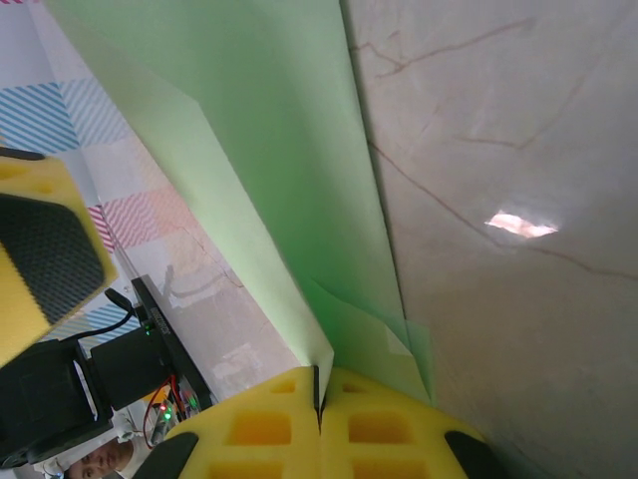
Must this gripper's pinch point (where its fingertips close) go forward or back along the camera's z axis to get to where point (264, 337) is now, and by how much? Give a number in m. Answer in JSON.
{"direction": "forward", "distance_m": 0.045}

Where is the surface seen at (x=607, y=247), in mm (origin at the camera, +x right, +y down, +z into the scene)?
(28, 1, 38)

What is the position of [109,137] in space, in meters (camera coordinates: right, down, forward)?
(-0.144, -0.073, 0.272)

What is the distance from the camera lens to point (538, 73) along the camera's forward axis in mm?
37

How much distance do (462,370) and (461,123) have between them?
37mm

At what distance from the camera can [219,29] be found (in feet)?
0.211

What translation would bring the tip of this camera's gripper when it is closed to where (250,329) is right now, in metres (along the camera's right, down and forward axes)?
(-0.026, -0.002, 0.055)

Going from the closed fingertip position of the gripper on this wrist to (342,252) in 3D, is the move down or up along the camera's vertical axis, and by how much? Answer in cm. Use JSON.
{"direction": "up", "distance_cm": 3.3}

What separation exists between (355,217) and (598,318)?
0.035m

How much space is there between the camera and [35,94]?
1.606 ft

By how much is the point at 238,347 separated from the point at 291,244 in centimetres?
11.0

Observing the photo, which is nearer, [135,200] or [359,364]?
[359,364]

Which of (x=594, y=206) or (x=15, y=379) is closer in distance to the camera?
(x=594, y=206)

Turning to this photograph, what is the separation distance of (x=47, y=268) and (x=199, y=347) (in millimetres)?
204

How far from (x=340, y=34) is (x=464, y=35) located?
0.063 ft

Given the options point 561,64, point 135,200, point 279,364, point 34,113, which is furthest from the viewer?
point 34,113

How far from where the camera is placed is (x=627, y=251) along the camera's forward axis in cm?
3.6

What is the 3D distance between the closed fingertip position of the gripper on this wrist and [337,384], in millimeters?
15

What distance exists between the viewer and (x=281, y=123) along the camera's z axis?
0.215 feet

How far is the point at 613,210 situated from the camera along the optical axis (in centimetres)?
3.6

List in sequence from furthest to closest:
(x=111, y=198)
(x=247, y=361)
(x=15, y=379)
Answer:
1. (x=111, y=198)
2. (x=15, y=379)
3. (x=247, y=361)

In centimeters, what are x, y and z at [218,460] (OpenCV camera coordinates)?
(-1.4, 3.2, 5.6)

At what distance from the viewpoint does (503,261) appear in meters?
0.048

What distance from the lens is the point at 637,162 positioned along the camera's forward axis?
0.110ft

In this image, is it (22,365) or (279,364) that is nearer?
(279,364)

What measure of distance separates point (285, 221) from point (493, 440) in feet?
0.165

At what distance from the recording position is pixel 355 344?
0.257 ft
